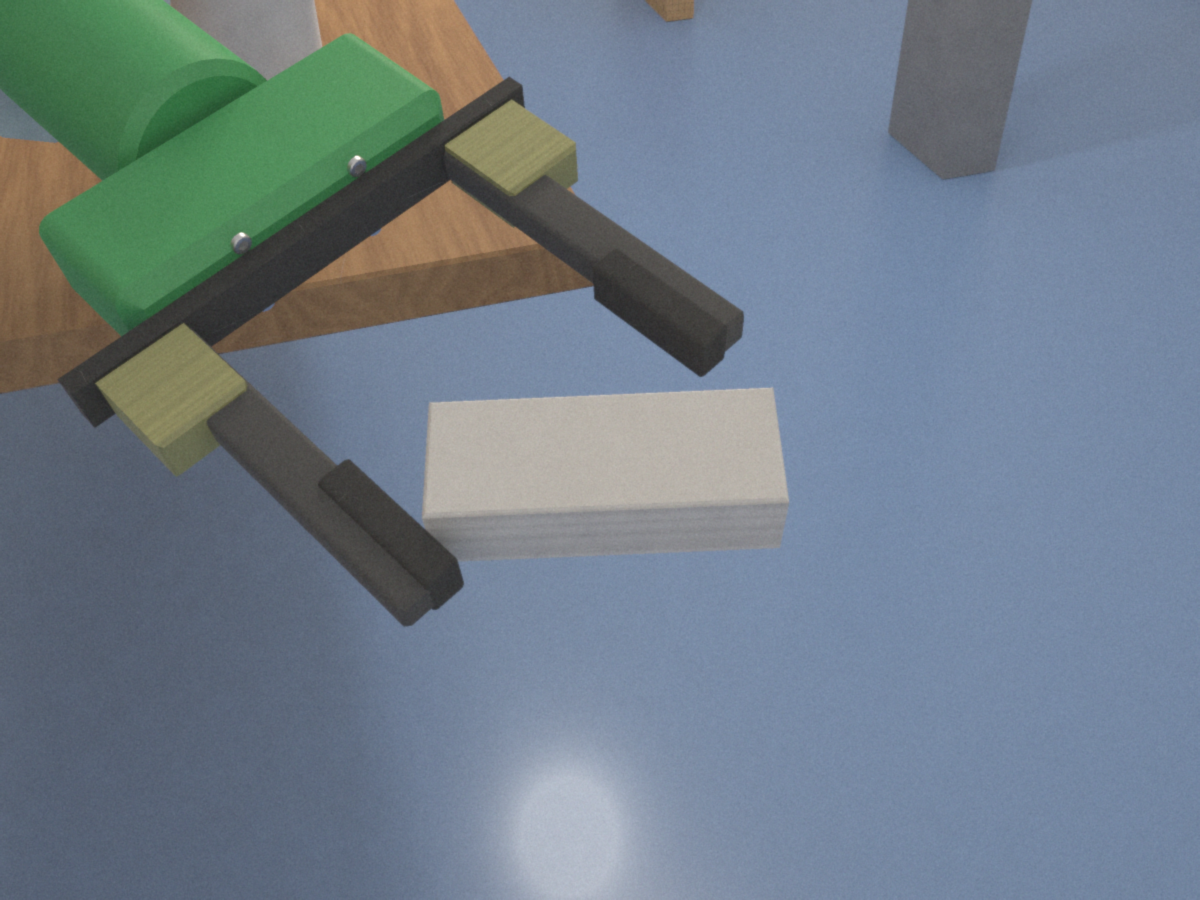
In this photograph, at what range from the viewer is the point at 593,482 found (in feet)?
0.745

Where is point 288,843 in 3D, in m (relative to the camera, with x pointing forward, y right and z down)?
(1.138, -0.307, 0.388)

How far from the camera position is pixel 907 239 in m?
2.007

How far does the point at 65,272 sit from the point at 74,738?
1.112 m

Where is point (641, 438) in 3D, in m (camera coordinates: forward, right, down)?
(0.232, 0.008, -0.002)

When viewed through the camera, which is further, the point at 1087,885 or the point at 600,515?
the point at 1087,885

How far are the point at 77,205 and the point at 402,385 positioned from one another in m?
1.451

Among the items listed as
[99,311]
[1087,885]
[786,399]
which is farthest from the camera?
[786,399]

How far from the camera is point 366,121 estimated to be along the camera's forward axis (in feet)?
0.922

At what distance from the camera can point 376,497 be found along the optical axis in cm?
23.1

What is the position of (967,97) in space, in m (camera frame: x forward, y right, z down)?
(2.069, 0.658, -0.631)

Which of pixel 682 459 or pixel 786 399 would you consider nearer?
pixel 682 459

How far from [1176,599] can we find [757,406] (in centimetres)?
131.3

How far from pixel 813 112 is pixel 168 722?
178.2cm

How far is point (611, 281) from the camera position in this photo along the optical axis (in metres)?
0.261

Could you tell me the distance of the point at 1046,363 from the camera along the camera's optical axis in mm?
1724

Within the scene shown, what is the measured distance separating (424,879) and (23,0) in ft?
3.166

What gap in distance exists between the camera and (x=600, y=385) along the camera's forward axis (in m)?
1.701

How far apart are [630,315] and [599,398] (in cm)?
3.4

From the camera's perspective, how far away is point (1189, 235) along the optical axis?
2.002 m

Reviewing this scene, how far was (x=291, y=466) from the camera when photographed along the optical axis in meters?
0.238

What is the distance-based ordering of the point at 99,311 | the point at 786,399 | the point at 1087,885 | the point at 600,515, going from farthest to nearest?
the point at 786,399 > the point at 1087,885 > the point at 99,311 > the point at 600,515
